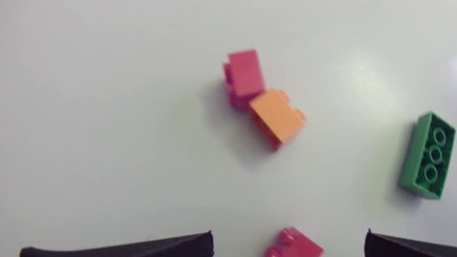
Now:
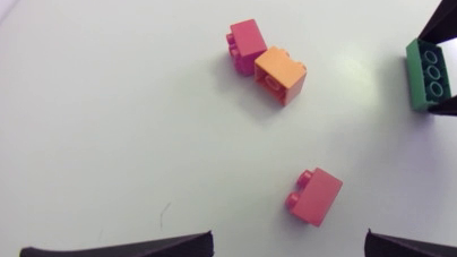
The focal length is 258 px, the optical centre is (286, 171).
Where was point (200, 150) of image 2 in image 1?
[183, 187]
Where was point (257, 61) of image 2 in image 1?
[251, 104]
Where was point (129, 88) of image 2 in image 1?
[116, 105]
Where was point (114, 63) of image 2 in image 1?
[104, 72]
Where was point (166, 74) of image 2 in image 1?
[156, 95]
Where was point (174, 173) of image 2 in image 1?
[154, 208]
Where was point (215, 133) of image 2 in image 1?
[200, 172]
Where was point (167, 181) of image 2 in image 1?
[147, 214]
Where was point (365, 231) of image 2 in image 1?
out of view
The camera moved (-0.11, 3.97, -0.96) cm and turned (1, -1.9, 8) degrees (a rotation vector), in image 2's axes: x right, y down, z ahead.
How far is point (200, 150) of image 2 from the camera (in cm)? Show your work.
In image 1: (183, 187)
Lens distortion: too large to triangulate
Depth by eye ≈ 18.0 cm
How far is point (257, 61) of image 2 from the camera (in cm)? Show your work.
In image 1: (251, 104)
Lens distortion: too large to triangulate
Depth by eye ≈ 16.0 cm
